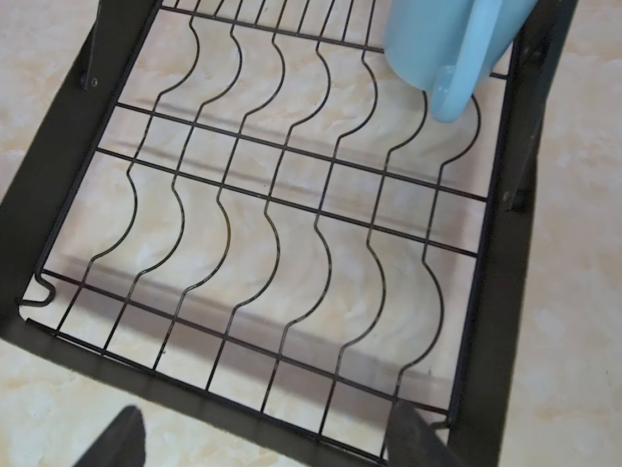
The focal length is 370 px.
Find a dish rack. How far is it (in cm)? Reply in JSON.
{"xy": [255, 246], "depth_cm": 25.1}
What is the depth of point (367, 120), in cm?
26.4
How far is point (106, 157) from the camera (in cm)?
30.0
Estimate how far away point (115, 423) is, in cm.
8.6
